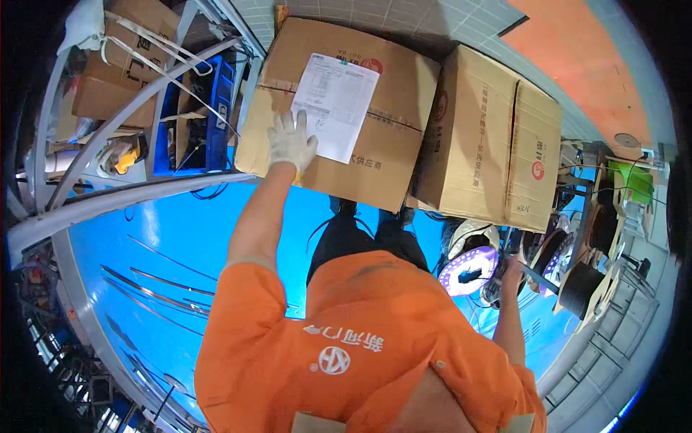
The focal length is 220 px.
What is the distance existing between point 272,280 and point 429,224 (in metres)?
1.178

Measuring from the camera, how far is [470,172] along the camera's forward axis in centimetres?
55.6

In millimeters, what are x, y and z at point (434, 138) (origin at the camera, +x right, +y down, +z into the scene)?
(276, -229, 627)

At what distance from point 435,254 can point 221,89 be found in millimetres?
1456

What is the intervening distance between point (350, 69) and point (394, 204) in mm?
429

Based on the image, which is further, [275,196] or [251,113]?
[251,113]

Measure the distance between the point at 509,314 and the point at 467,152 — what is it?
441 mm

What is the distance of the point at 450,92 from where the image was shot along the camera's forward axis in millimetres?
518

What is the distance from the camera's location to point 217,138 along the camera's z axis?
71.2 centimetres

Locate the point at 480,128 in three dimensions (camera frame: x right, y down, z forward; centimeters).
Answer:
(39.9, -24.6, 53.4)

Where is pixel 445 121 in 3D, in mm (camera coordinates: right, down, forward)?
(290, -260, 558)

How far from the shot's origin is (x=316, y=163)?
2.023ft

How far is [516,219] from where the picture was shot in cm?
58.7

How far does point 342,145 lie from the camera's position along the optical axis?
2.003ft

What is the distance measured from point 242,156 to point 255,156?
0.041 meters

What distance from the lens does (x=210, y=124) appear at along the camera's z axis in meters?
0.650

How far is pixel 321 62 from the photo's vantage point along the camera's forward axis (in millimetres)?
537

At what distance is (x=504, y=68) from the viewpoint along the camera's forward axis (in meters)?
0.460

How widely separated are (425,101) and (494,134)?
0.787 feet
